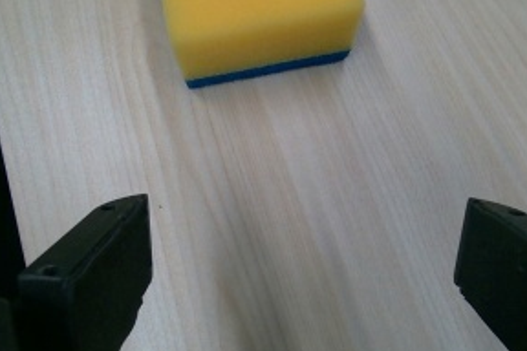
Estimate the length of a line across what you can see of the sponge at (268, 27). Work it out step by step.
Actual span ≈ 6.7 cm
Opposite edges: (167, 27), (355, 27)
Span in pixels = 355 - 167 = 188 px
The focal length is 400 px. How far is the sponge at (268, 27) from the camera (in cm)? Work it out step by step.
Depth = focal length * actual span / span in pixels = 400 * 6.7 / 188 = 14.3 cm
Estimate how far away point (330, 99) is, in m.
0.17
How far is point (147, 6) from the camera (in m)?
0.17
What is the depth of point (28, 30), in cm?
17.1
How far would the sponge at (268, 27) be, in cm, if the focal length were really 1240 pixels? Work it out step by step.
Depth = focal length * actual span / span in pixels = 1240 * 6.7 / 188 = 44.2 cm
